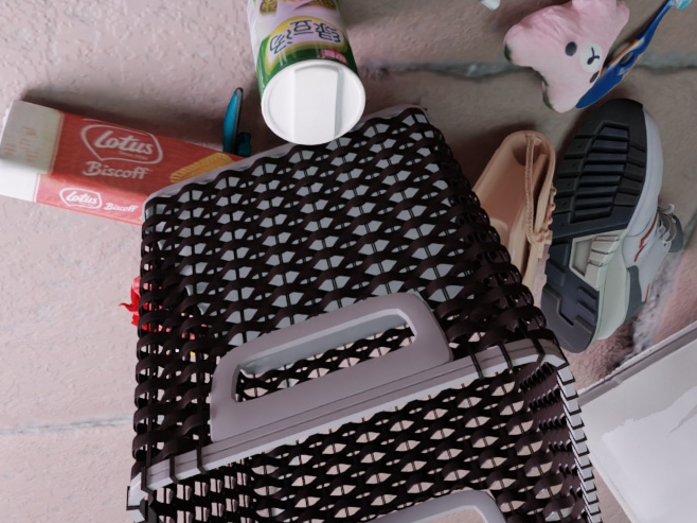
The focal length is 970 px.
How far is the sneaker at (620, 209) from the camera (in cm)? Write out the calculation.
Opposite edges: (612, 98), (583, 351)
True size across the view ≈ 23.0 cm
Size in pixels = √((612 − 583)² + (351 − 98)²) = 255 px
Depth = focal length × true size ÷ size in pixels = 970 × 23.0 ÷ 255 = 87.5 cm
